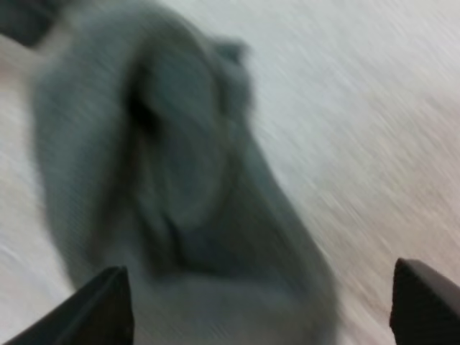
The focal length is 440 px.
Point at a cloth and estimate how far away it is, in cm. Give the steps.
Location: (187, 180)
Endpoints: (50, 233), (261, 152)
Apparent span = √((261 − 50)² + (233 − 152)²) = 226 px
True span ≈ 14.7 cm
Depth = focal length × true span / apparent span = 440 × 14.7 / 226 = 28.6 cm
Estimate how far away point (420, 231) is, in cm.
26.7
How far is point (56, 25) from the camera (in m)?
0.29
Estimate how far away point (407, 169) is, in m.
0.27
